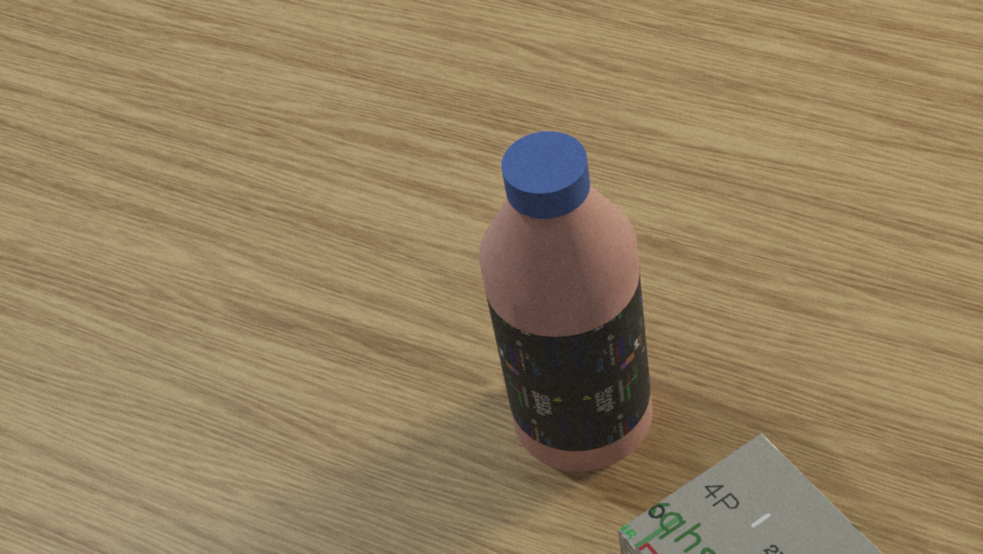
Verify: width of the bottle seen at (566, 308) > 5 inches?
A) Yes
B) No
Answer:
B
